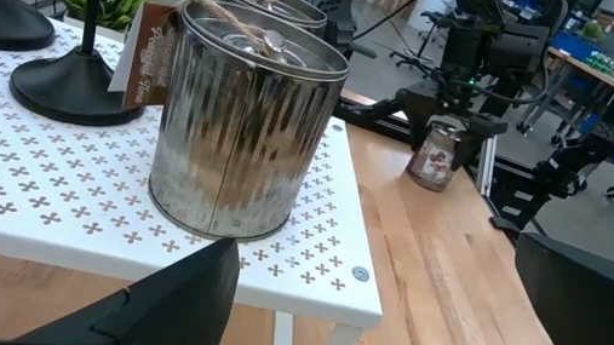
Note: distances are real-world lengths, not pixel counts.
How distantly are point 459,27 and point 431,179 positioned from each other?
233 millimetres

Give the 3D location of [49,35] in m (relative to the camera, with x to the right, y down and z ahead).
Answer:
(-0.178, -0.095, 0.286)

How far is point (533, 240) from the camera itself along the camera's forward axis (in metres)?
0.095

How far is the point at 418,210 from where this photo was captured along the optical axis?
0.566 metres

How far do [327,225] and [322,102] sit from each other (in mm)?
89

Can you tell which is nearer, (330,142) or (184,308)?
(184,308)

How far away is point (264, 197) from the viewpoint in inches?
7.23

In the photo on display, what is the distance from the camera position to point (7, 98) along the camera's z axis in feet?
0.737

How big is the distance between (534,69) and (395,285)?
0.352m

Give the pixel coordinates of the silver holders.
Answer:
[239,128]

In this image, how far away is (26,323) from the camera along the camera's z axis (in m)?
0.265

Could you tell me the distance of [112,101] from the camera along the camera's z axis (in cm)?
23.8

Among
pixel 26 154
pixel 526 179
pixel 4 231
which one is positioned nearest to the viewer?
pixel 4 231

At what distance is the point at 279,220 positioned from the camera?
204 millimetres

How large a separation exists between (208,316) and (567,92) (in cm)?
462.5

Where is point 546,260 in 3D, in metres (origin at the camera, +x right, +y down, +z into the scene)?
(0.057, 0.021, 0.088)

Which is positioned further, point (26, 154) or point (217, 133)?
point (26, 154)

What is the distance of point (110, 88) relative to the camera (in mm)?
185
